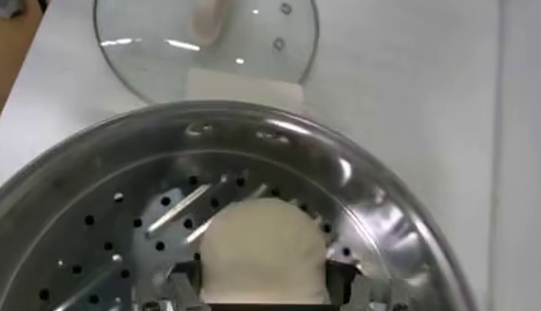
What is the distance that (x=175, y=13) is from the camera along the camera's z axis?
1.572 feet

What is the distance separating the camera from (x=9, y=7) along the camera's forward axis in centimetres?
118.2

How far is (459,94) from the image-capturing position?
53.4 cm

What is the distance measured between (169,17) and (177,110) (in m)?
0.264

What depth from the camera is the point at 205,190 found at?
27.6cm

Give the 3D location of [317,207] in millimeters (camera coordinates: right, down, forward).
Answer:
(34, 38, 278)

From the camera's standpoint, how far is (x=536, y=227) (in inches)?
17.15

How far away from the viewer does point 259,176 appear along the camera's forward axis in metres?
0.278

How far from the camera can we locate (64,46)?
43.8 cm

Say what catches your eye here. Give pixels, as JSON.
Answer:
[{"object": "baozi", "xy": [261, 252]}]

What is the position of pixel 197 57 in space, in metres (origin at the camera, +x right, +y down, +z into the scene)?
(-0.091, -0.120, 0.467)

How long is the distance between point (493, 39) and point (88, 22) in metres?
0.556

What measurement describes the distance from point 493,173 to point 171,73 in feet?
1.405

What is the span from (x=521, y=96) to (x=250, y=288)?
0.487m

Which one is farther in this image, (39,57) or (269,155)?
(39,57)

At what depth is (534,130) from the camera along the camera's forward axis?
18.96 inches

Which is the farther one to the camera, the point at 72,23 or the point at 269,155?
the point at 72,23
